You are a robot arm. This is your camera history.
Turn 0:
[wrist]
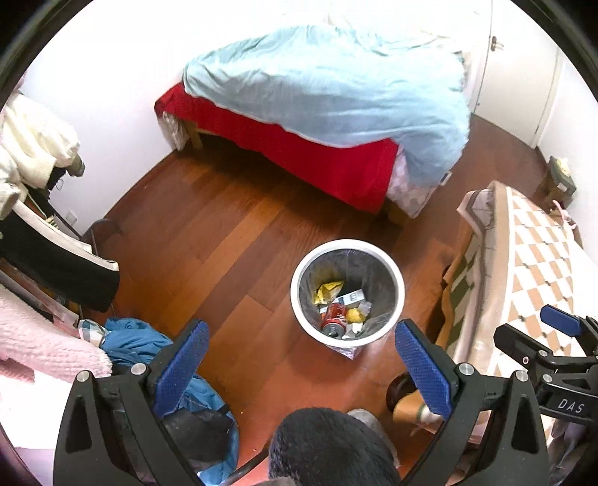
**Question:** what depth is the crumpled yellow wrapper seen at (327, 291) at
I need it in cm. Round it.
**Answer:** Around 62 cm

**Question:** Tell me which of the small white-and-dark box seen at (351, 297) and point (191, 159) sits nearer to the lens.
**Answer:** The small white-and-dark box seen at (351, 297)

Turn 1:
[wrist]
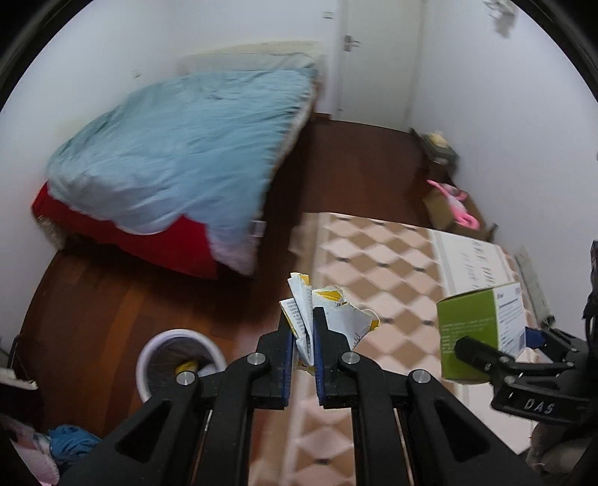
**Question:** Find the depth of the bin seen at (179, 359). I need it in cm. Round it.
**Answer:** Around 56 cm

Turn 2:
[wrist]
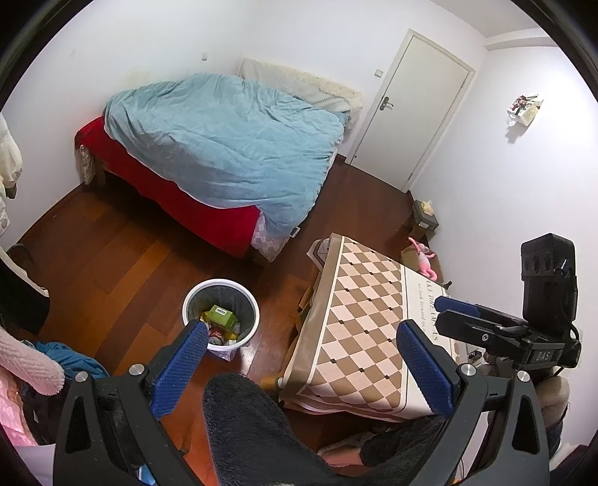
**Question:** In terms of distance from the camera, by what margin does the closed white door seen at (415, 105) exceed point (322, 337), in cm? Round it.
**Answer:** Around 148 cm

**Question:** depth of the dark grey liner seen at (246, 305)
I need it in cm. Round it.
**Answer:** Around 76 cm

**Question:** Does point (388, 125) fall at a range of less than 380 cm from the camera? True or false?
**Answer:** True

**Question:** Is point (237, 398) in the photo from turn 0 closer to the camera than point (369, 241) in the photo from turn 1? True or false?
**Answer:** False

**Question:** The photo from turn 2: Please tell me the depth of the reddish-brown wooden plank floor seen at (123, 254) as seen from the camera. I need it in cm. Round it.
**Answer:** Around 92 cm

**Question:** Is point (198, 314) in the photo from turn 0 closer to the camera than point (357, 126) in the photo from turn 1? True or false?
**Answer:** True

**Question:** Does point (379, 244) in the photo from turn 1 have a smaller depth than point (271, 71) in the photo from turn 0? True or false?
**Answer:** True

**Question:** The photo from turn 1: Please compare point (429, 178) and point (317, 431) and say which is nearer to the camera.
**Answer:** Point (317, 431)

